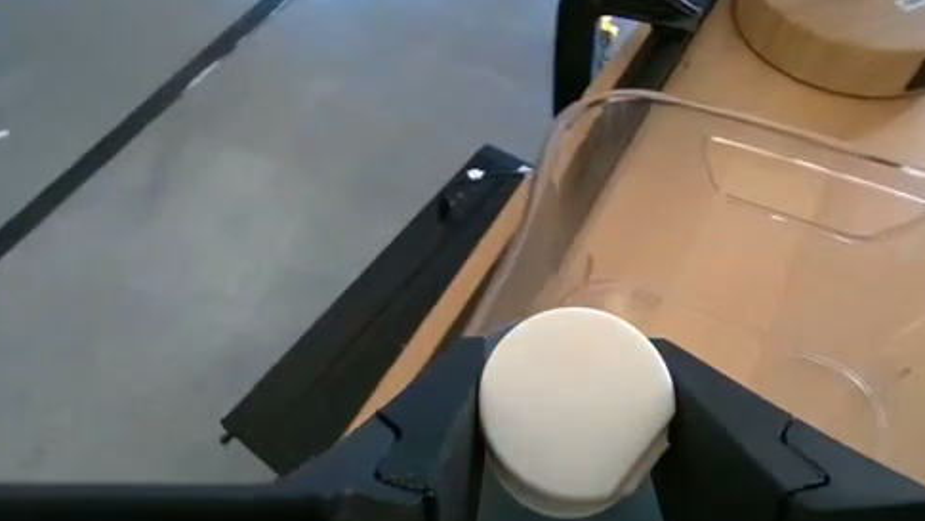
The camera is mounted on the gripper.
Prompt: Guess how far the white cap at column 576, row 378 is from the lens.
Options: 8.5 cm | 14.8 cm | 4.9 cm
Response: 8.5 cm

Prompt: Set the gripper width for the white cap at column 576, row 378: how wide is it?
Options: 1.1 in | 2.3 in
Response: 1.1 in

